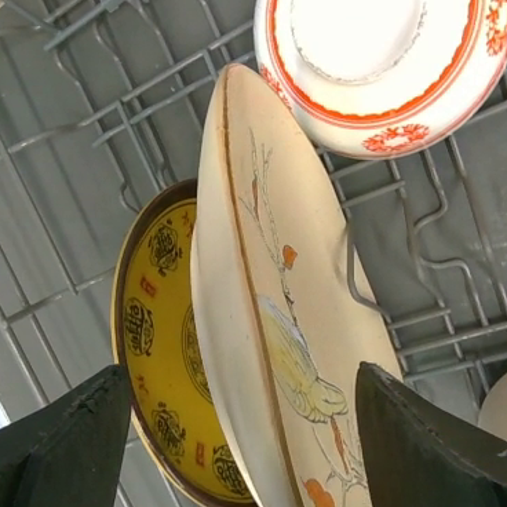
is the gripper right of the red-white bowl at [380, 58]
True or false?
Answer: false
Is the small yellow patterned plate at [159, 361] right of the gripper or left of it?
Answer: left
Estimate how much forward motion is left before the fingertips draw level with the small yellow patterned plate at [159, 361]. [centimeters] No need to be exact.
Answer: about 4 cm
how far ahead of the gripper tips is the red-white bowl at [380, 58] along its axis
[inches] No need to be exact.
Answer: about 4 in
